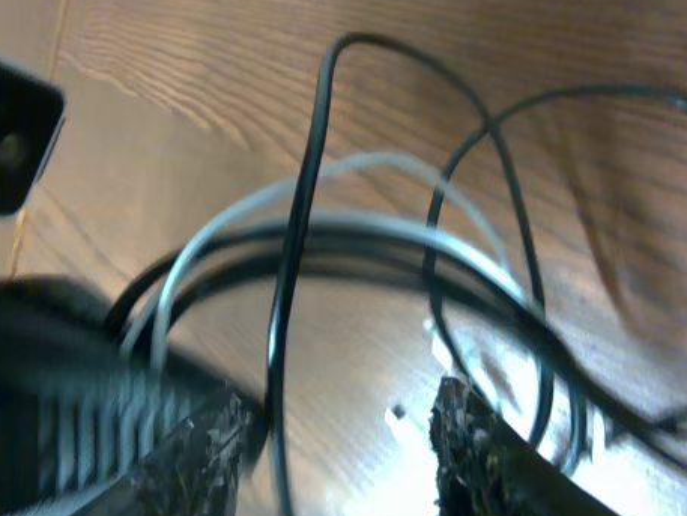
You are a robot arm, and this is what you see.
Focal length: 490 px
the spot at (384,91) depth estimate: 12 in.
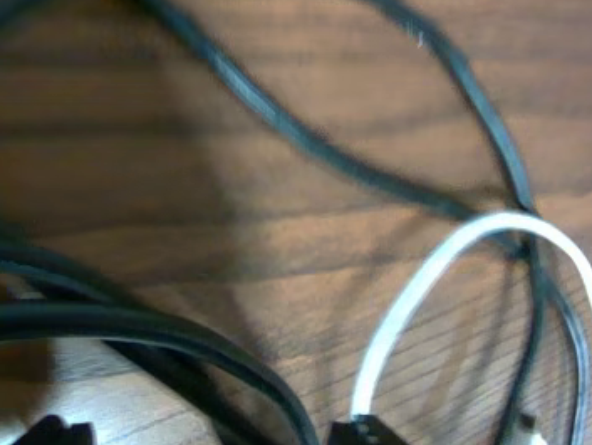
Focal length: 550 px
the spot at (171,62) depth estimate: 4 in.
